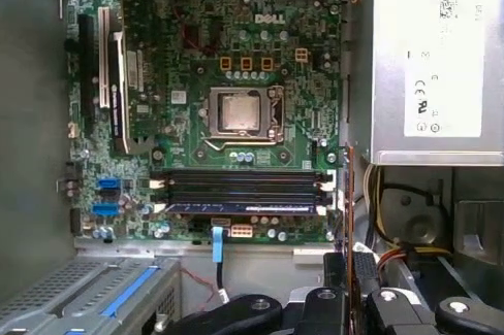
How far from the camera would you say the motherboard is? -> About 369 millimeters.
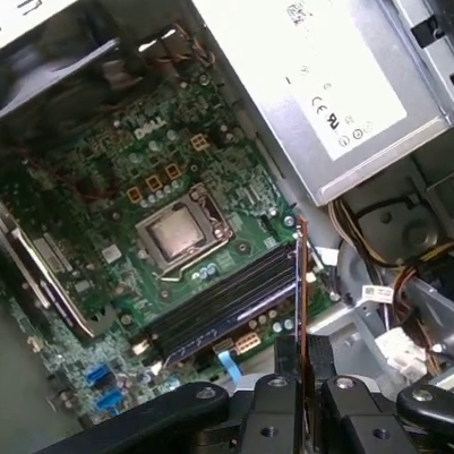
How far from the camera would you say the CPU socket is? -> About 363 millimeters.
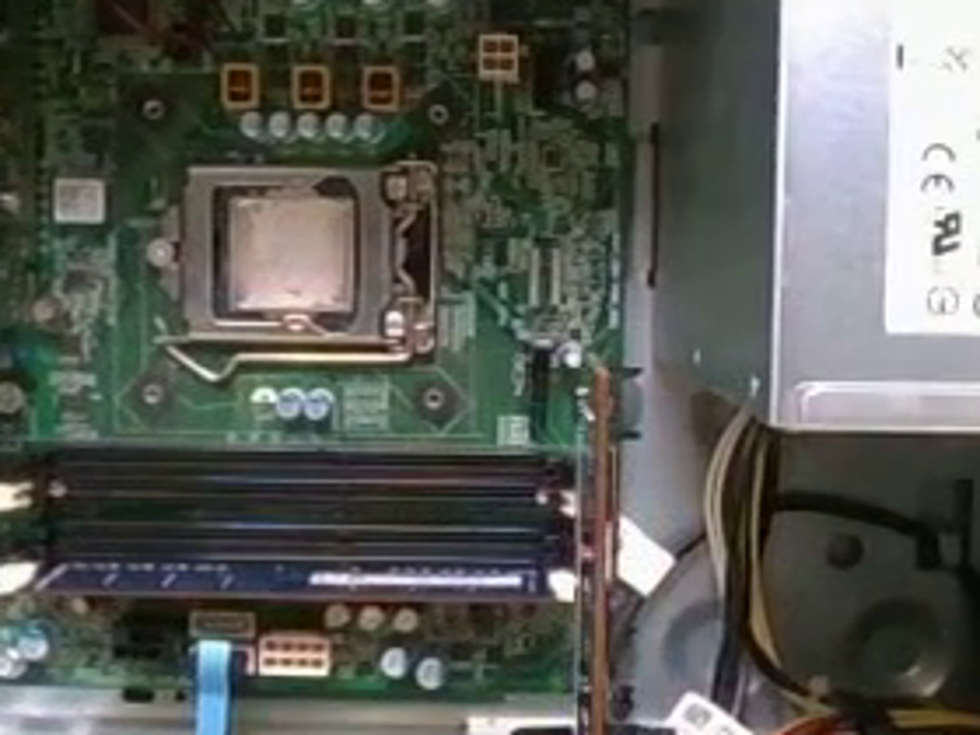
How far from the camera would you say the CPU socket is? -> About 364 millimeters.
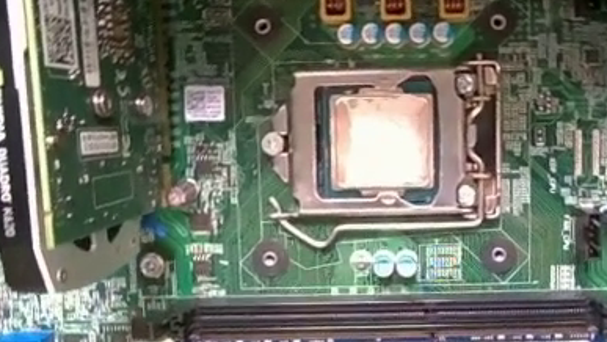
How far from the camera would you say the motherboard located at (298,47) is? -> About 200 millimeters.
